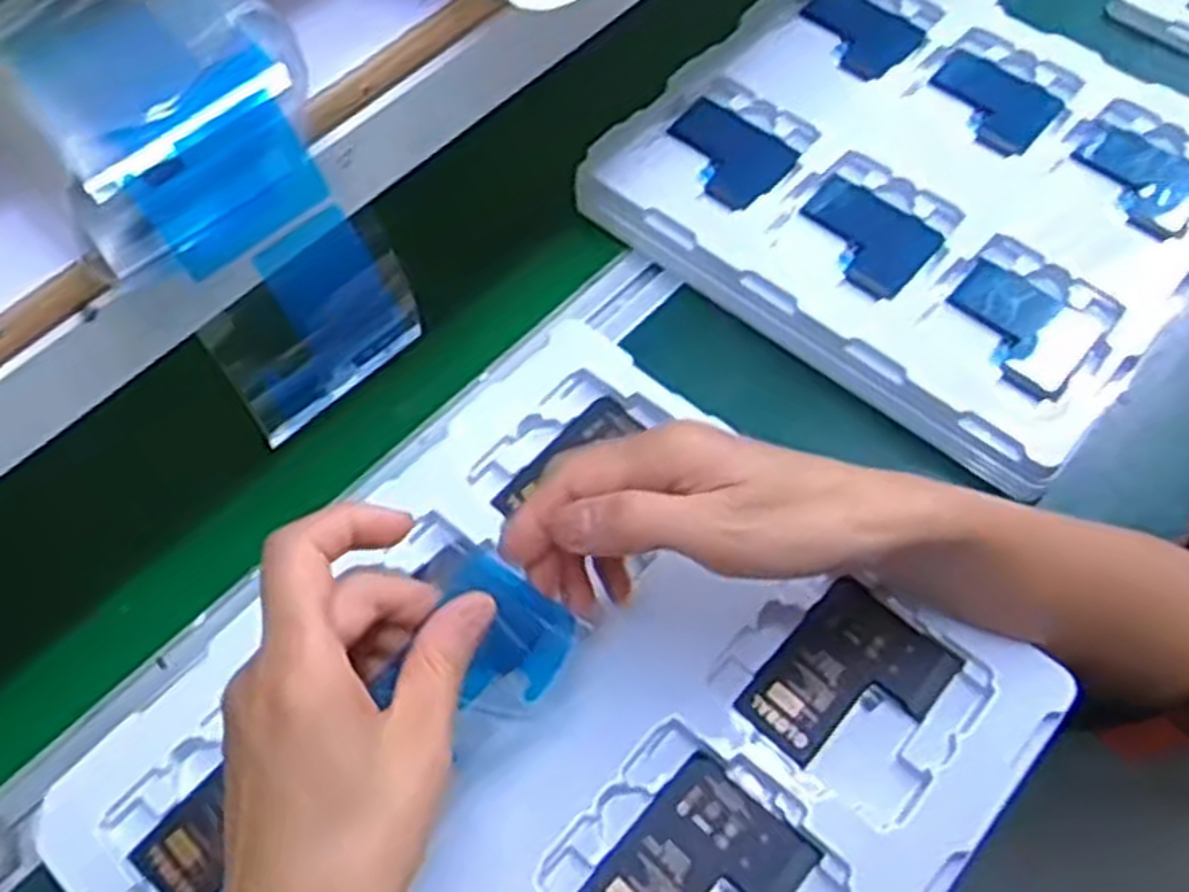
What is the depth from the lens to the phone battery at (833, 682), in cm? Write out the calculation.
Edges: (901, 617), (786, 754)
Actual size parallel to the image plane ~ 7.5 cm
Size in the image = sqrt((901 - 786)**2 + (754 - 617)**2) = 179 px
Focal length ~ 1010 px
Depth = focal length * actual size / size in the image = 1010 * 7.5 / 179 = 42.3 cm
